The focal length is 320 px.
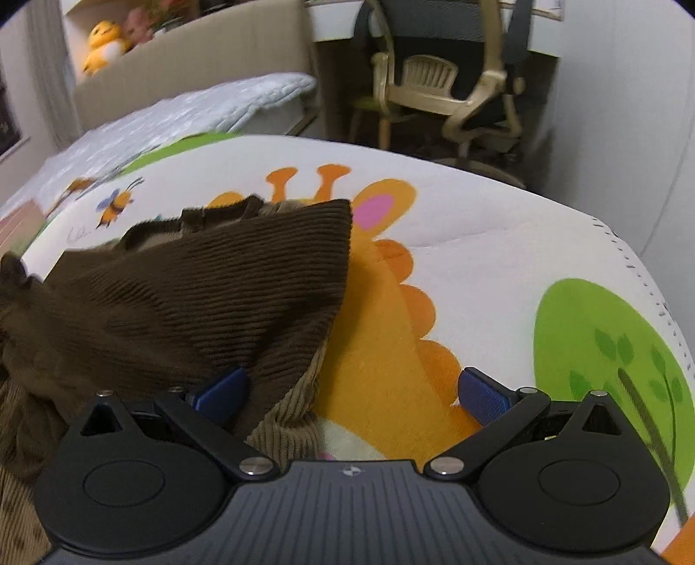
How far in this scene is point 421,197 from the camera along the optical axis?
0.794ft

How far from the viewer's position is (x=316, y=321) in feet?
0.499

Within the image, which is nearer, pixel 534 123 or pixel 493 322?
pixel 493 322

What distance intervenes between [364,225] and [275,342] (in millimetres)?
118

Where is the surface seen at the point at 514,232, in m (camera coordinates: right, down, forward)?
(0.120, -0.046, 0.220)

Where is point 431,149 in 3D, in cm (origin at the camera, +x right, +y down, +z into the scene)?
(35.0, -64.6, 132.3)

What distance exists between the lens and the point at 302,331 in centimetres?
14.8

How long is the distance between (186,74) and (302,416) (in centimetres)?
147.8

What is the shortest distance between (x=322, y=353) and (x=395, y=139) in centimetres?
148.9

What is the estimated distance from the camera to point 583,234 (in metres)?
0.219

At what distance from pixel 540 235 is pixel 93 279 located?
1.055 feet

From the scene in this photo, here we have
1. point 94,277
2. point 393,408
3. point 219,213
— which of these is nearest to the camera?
point 393,408

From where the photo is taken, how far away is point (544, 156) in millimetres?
1114

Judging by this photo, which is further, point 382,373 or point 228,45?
point 228,45

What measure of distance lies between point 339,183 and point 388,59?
3.116 feet

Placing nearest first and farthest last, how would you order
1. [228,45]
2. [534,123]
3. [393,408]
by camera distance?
[393,408] → [228,45] → [534,123]

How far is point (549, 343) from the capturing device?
157mm

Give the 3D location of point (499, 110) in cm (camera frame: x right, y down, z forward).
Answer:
(41.5, -52.2, 75.0)

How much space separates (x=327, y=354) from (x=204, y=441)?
0.349ft

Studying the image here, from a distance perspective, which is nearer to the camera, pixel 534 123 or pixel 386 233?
pixel 386 233

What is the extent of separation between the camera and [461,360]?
0.157 meters

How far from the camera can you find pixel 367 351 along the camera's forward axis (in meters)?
0.167

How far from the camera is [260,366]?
0.140 meters
